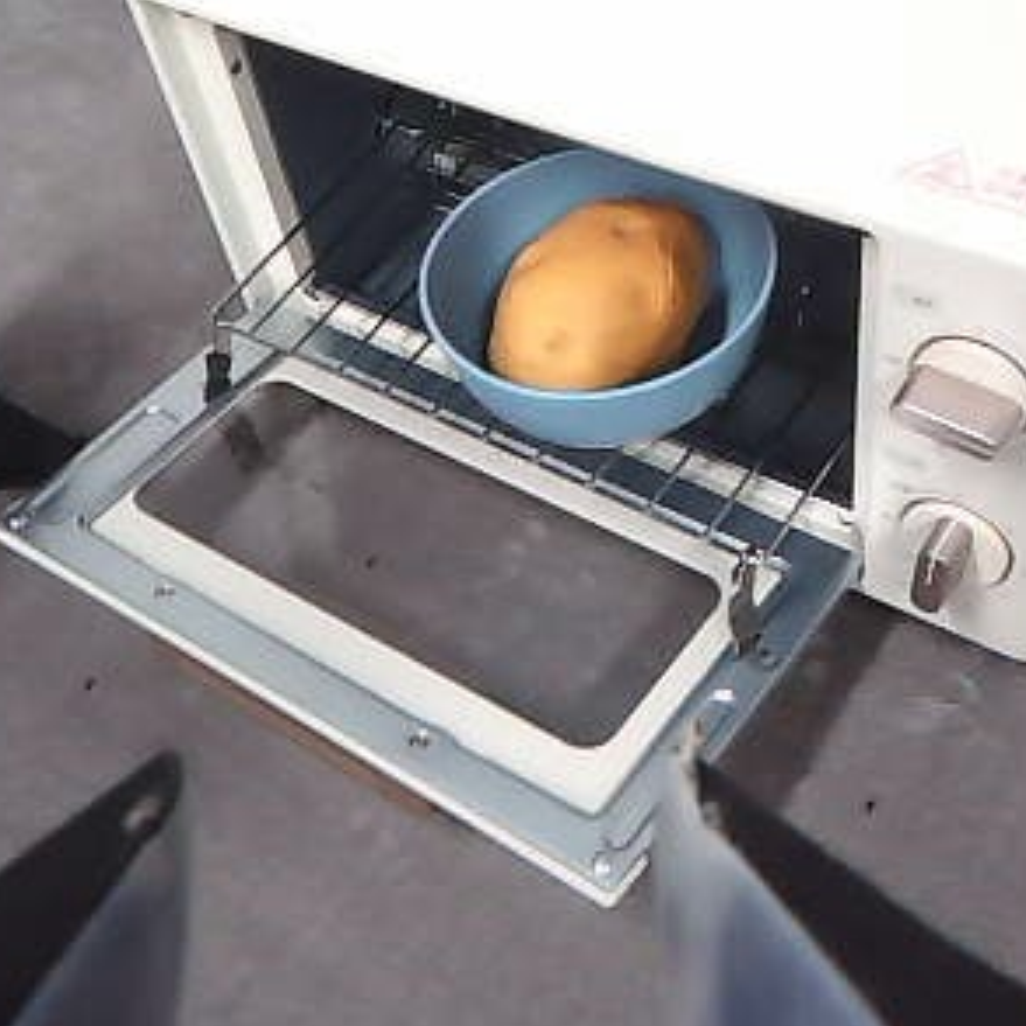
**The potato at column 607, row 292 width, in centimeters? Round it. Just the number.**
7

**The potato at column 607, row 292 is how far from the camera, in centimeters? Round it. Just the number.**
51

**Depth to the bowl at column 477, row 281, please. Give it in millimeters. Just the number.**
558

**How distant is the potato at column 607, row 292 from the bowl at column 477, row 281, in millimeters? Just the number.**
61

